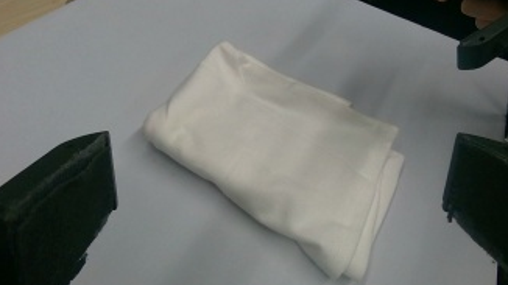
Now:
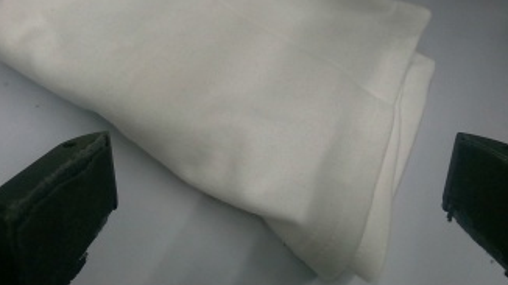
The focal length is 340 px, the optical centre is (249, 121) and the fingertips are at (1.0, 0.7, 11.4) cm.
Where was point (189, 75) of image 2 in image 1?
[261, 163]
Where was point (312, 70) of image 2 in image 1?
[327, 161]
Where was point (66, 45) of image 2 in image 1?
[198, 144]
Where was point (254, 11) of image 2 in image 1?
[294, 124]
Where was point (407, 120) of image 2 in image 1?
[384, 193]
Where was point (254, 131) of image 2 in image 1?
[296, 195]
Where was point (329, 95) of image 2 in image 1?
[337, 176]
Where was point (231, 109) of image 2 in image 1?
[283, 182]
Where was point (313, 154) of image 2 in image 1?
[328, 209]
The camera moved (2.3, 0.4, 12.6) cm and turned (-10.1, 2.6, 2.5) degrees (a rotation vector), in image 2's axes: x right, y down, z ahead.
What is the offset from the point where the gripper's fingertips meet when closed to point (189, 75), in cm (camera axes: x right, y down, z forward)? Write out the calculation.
In image 1: (261, 163)
Lens distortion: small
Without the rotation = (261, 163) rotated by (10.1, -2.6, -2.5) degrees = (246, 103)
Parallax in x = 246 - 189 = 57 px
Pixels from centre = 246 - 249 = -3 px
Depth = (focal length · move right - pixels from centre · move ahead) / parallax = (340 · 2.3 - (-3) · 12.6) / 57 = (782 - (-37.8)) / 57 = 819.8 / 57 = 14.4 cm
Right of the camera = (x - centre x) · depth / focal length = (189 - 249) · 14.4 / 340 = -2.5 cm
Down from the camera = (y - centre y) · depth / focal length = (75 - 121) · 14.4 / 340 = -1.9 cm
Offset = (right, down, depth) - fingertips = (-2.5, -1.9, 14.4) - (1.0, 0.7, 11.4) = (-3.5, -2.6, 3.0) cm
Would closing now pinch that exact spot? no
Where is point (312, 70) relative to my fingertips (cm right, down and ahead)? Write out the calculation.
In image 1: (327, 161)
Lens distortion: small
Without the rotation = (327, 161) rotated by (10.1, -2.6, -2.5) degrees = (311, 98)
Parallax in y = 98 - 70 = 28 px
Pixels from centre = 98 - 121 = -23 px
Depth = (focal length · move down - pixels from centre · move ahead) / parallax = (340 · 0.4 - (-23) · 12.6) / 28 = (136 - (-289.8)) / 28 = 425.8 / 28 = 15.2 cm
Right of the camera = (x - centre x) · depth / focal length = (312 - 249) · 15.2 / 340 = 2.8 cm
Down from the camera = (y - centre y) · depth / focal length = (70 - 121) · 15.2 / 340 = -2.3 cm
Offset = (right, down, depth) - fingertips = (2.8, -2.3, 15.2) - (1.0, 0.7, 11.4) = (1.8, -3.0, 3.8) cm
Would closing now pinch that exact spot? no
